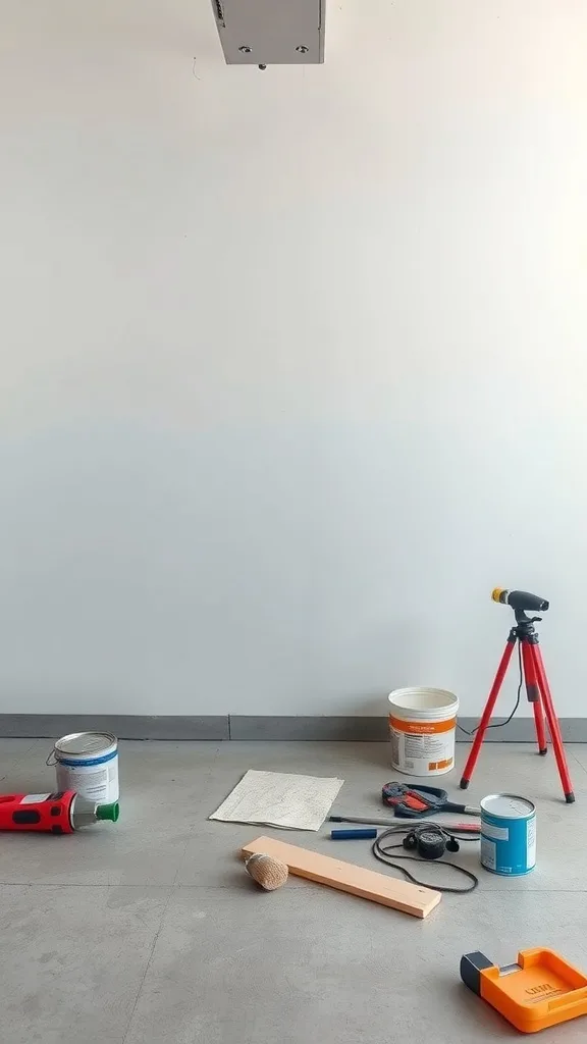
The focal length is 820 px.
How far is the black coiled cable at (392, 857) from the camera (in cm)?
229.1
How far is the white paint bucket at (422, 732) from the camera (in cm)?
284.2
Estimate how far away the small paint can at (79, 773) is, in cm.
249.6
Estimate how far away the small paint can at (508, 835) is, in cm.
216.2
